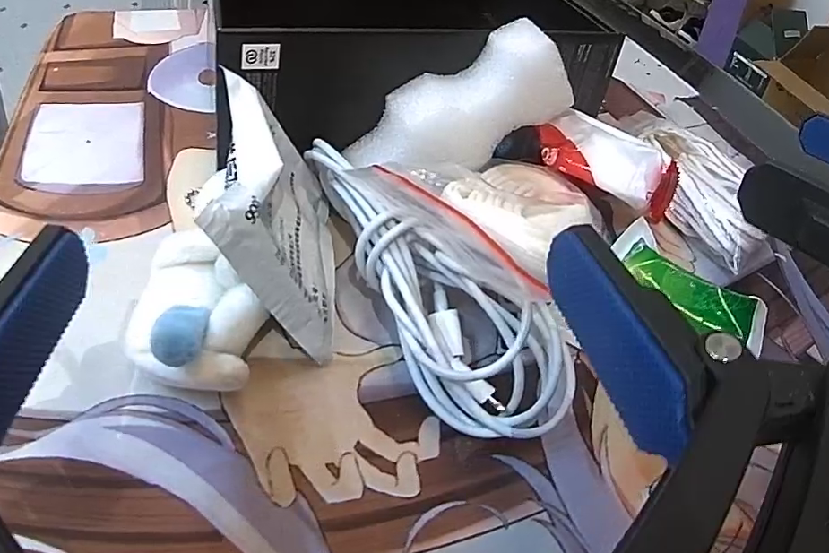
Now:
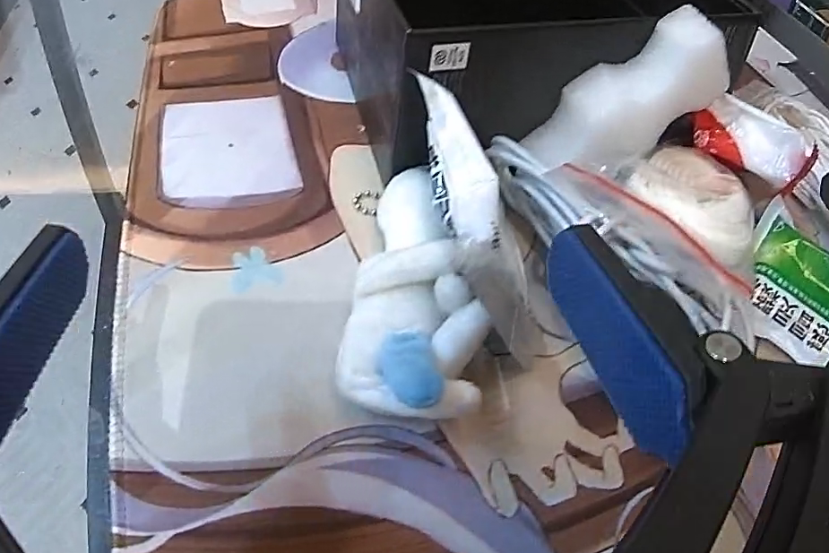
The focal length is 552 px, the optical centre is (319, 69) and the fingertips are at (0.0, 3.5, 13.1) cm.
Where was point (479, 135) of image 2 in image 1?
[292, 134]
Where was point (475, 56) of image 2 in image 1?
[288, 58]
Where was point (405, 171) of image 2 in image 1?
[222, 166]
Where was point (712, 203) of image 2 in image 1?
[538, 213]
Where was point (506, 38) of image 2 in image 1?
[325, 43]
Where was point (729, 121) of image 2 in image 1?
[580, 139]
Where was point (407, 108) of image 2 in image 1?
[222, 105]
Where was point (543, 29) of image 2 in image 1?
[366, 35]
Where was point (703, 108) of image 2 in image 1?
[545, 123]
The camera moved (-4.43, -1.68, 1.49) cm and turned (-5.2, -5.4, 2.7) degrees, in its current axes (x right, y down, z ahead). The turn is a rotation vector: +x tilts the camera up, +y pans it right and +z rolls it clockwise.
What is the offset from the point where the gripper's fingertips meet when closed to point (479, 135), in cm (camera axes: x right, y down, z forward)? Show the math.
Match in image 1: (292, 134)
Lens distortion: small
Without the rotation = (292, 134) rotated by (5.2, 5.4, -2.7) degrees = (346, 84)
Parallax in x = 346 - 479 = -133 px
Pixels from centre = 346 - 319 = 27 px
Depth = (focal length * move right - pixels from centre * move ahead) / parallax = (552 * (-4.43) - 27 * 1.49) / (-133) = (-2445.36 - 40.23) / (-133) = -2485.59 / (-133) = 18.7 cm
Right of the camera ≈ 5.6 cm
Down from the camera ≈ 2.3 cm
Offset = (right, down, depth) - fingertips = (5.6, 2.3, 18.7) - (0.0, 3.5, 13.1) = (5.6, -1.2, 5.6) cm
If I closed now, would that point be between the fingertips? no
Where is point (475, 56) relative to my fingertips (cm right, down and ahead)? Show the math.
Match in image 1: (288, 58)
Lens distortion: small
Without the rotation = (288, 58) rotated by (5.2, 5.4, -2.7) degrees = (338, 8)
Parallax in x = 338 - 475 = -137 px
Pixels from centre = 338 - 319 = 19 px
Depth = (focal length * move right - pixels from centre * move ahead) / parallax = (552 * (-4.43) - 19 * 1.49) / (-137) = (-2445.36 - 28.31) / (-137) = -2473.67 / (-137) = 18.1 cm
Right of the camera = (x - centre x) * depth / focal length = (475 - 319) * 18.1 / 552 = 5.1 cm
Down from the camera = (y - centre y) * depth / focal length = (56 - 69) * 18.1 / 552 = -0.4 cm
Offset = (right, down, depth) - fingertips = (5.1, -0.4, 18.1) - (0.0, 3.5, 13.1) = (5.1, -3.9, 5.0) cm
If I closed now, would that point be between the fingertips? no
